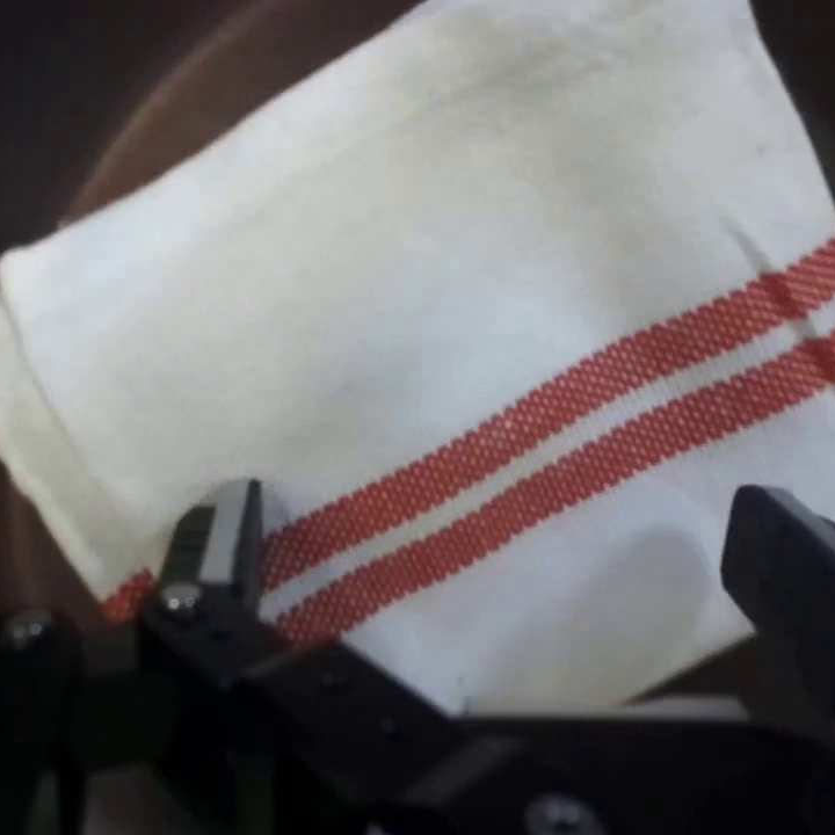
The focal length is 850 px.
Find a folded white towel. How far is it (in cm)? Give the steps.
Position in the image: (421, 302)
Edge pixels: (95, 593), (828, 185)
Apparent size = √((828 - 95)² + (593 - 185)²) = 839 px
Physical size ≈ 15.3 cm
Distance from the camera = focal length · physical size / apparent size = 850 · 15.3 / 839 = 15.5 cm
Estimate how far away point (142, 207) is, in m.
0.157
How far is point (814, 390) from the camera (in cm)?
15.6
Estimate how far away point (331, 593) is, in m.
0.164
